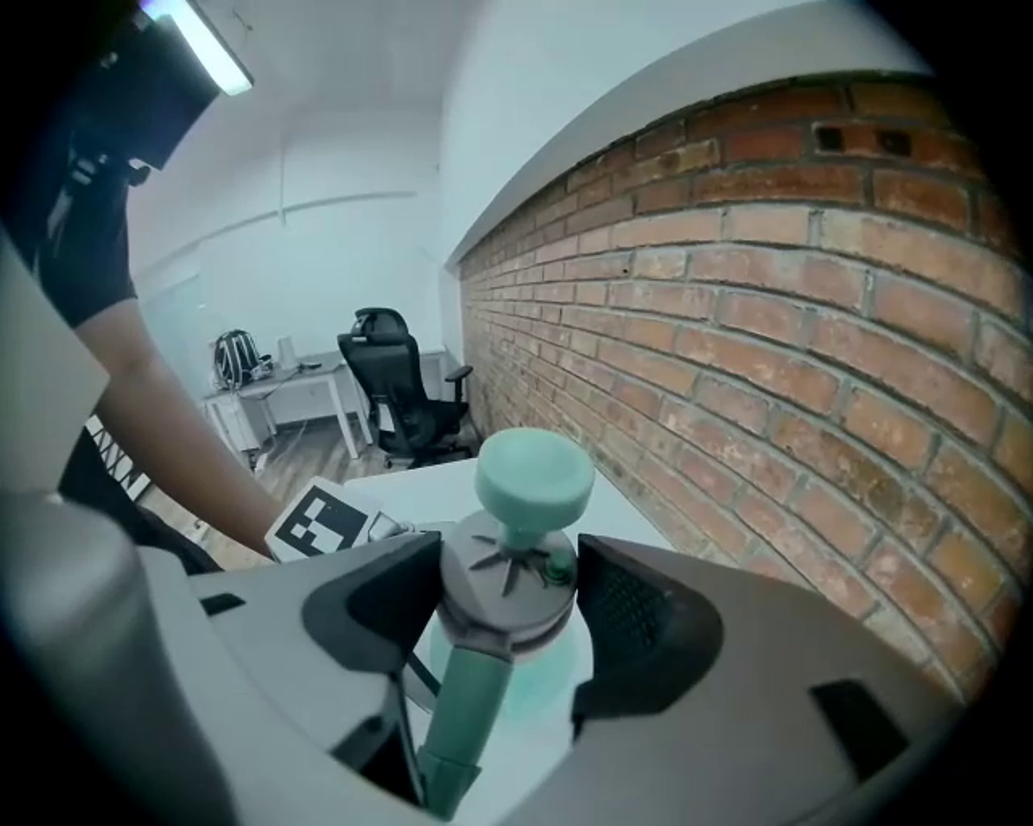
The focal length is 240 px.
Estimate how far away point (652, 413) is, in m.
0.401
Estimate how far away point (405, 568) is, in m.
0.066
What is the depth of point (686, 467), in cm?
34.3
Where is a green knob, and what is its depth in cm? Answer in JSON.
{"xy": [533, 471], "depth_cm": 6.6}
